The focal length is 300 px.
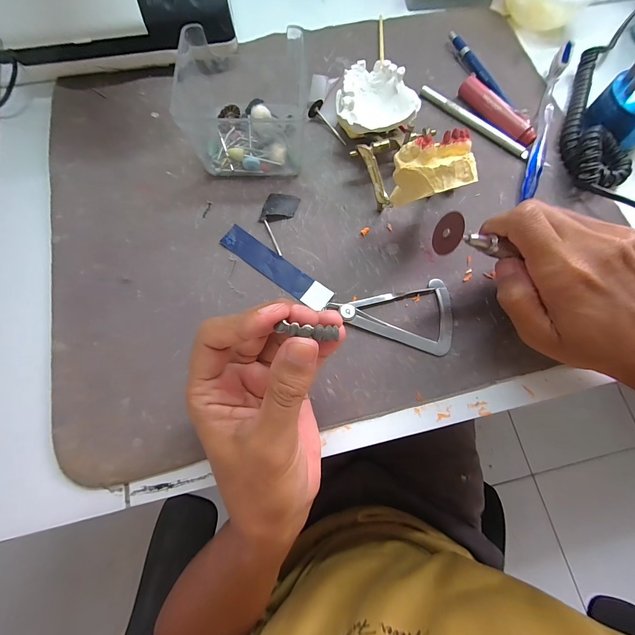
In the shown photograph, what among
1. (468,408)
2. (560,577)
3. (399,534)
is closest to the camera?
(468,408)

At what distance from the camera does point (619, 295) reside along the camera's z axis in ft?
0.543

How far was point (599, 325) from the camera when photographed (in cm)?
17.0

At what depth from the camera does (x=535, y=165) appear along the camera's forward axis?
0.263 meters

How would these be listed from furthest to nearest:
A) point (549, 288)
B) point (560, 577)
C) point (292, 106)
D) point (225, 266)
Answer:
point (560, 577) > point (292, 106) > point (225, 266) > point (549, 288)

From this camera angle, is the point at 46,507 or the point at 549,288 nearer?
the point at 549,288

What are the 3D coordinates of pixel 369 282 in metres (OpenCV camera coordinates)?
(0.043, -0.029, 0.242)

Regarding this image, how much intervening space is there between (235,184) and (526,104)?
0.974 feet

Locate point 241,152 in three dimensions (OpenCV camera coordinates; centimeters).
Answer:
(-6.4, -13.9, 25.1)

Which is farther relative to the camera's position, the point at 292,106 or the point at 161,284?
the point at 292,106

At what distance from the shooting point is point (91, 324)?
0.226 m

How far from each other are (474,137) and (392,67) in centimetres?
10.1

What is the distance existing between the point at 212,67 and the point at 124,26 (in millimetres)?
81

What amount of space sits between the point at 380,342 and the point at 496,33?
376 millimetres

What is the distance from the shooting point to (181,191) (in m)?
0.263

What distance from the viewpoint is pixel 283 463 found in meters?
0.140

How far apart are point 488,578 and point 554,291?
0.290m

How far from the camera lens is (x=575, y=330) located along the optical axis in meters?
0.174

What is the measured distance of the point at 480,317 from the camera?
23.6cm

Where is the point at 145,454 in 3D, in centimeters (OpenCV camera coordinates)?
(-11.8, 9.3, 20.3)

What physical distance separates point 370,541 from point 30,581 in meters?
0.475

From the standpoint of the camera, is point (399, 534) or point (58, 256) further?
point (399, 534)

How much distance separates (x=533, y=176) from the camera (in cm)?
26.1
